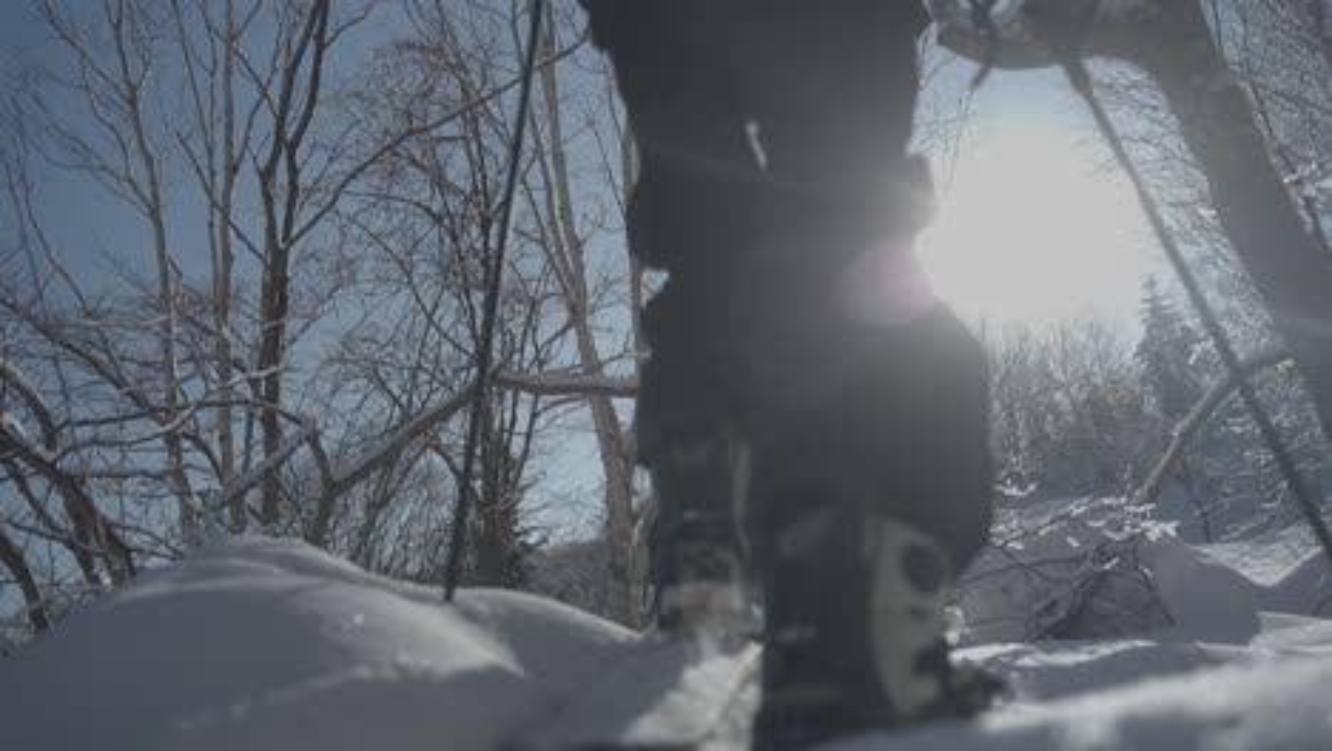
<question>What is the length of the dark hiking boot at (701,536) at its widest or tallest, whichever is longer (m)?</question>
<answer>0.34</answer>
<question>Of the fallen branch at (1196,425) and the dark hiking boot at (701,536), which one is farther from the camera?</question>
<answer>fallen branch</answer>
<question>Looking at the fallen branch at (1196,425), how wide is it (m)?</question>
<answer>0.08</answer>
